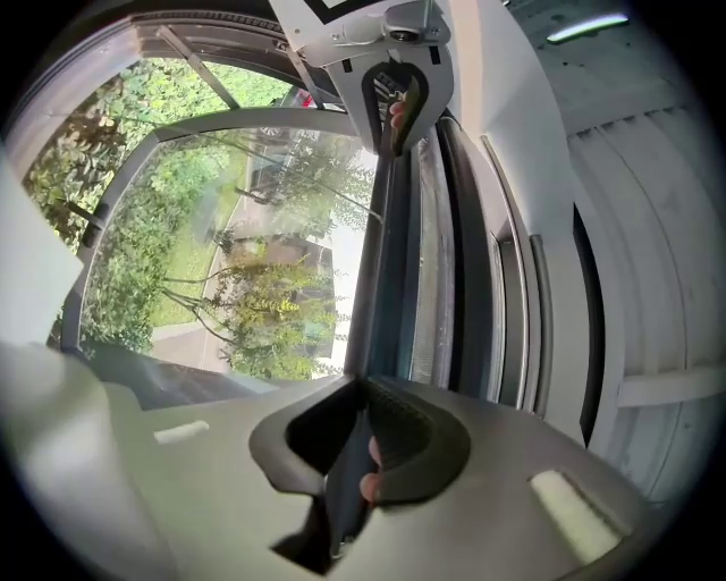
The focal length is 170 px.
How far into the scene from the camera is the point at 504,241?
0.633 m

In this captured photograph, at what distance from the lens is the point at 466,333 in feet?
0.516

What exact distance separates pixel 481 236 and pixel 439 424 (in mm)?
201

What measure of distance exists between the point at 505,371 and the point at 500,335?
0.503 ft

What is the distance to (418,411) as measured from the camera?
0.063 m

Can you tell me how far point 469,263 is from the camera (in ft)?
0.548

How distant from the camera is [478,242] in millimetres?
172

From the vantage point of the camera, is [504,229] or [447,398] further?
[504,229]

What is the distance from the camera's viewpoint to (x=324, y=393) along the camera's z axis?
79 millimetres

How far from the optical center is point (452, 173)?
210mm

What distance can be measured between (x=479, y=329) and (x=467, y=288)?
4.4 cm

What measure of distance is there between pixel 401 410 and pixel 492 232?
0.811 m

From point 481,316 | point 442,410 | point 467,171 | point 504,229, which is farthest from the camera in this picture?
point 504,229

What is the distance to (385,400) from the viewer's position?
0.283ft

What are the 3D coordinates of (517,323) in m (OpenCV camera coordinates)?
(0.636, 0.137, 0.555)

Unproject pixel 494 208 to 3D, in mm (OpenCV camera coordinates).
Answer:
(465, -291, 485)

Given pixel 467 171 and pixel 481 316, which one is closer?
pixel 481 316

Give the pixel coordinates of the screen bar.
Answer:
(386,272)
